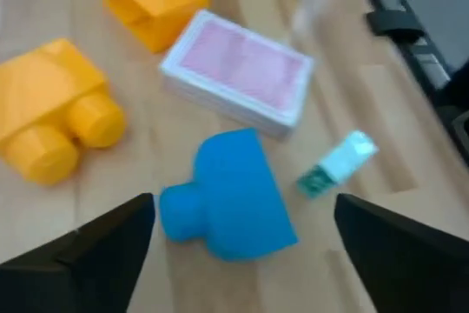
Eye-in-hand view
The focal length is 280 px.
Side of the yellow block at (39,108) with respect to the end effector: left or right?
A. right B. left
B
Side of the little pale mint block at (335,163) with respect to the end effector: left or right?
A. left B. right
B
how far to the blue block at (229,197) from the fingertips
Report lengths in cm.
2.4 cm
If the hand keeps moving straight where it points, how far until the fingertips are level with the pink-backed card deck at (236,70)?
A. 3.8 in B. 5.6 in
A
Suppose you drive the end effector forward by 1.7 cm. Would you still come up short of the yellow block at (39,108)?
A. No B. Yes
B
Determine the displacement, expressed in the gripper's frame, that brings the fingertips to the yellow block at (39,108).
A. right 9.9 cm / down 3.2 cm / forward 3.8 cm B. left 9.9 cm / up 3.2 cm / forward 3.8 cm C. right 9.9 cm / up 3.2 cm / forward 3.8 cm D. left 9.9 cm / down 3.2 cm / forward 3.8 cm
B
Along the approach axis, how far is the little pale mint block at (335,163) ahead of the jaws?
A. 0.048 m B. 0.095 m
A
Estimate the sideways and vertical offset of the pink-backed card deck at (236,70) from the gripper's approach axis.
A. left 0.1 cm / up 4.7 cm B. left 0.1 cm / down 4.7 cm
A
